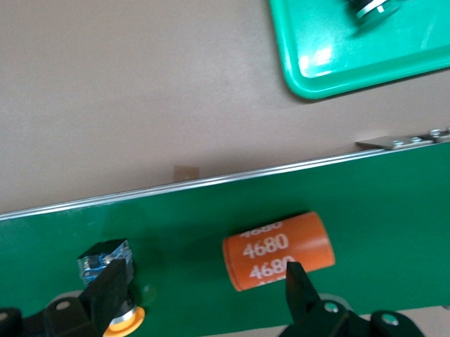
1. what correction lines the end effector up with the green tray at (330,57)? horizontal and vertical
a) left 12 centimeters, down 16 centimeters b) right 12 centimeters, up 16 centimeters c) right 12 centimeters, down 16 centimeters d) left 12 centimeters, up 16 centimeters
b) right 12 centimeters, up 16 centimeters
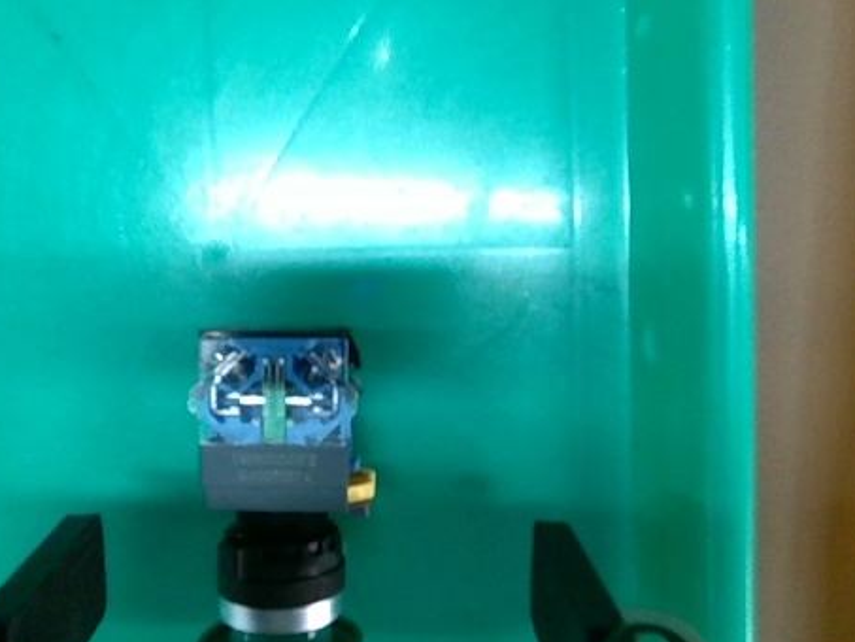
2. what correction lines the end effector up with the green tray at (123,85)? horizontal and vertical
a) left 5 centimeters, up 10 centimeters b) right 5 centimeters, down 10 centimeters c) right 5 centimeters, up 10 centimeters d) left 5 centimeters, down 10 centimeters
a) left 5 centimeters, up 10 centimeters
